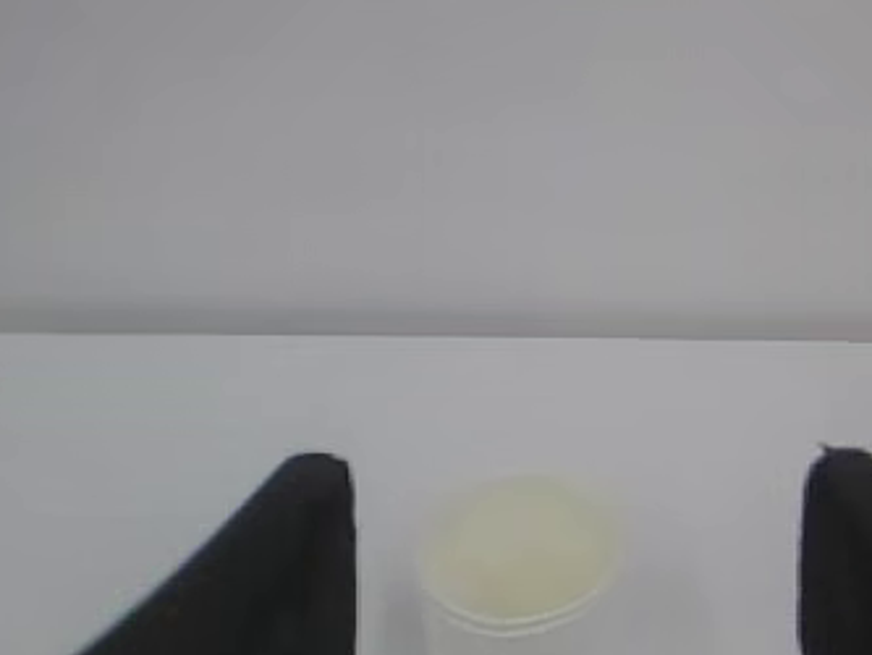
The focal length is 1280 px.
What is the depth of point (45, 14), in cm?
59.8
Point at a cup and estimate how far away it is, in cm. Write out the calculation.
Location: (517, 564)
Edges: (425, 620), (595, 620)
Size in pixels = 595 - 425 = 170 px
Actual size: about 5.8 cm
Depth = focal length * actual size / size in pixels = 1280 * 5.8 / 170 = 43.7 cm
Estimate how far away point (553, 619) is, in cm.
42.8
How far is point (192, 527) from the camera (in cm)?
55.6
